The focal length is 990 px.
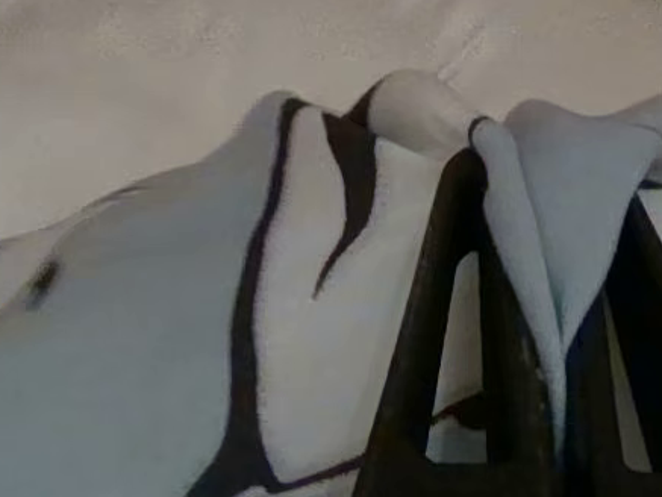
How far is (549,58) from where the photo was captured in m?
0.78

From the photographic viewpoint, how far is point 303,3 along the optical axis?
2.766 ft

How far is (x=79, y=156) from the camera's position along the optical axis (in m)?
0.76

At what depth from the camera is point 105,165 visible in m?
0.76

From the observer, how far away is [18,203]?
736 mm

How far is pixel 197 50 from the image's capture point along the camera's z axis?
815 millimetres

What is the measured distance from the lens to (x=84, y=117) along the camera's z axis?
2.538 ft

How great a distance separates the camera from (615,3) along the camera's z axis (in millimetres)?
856
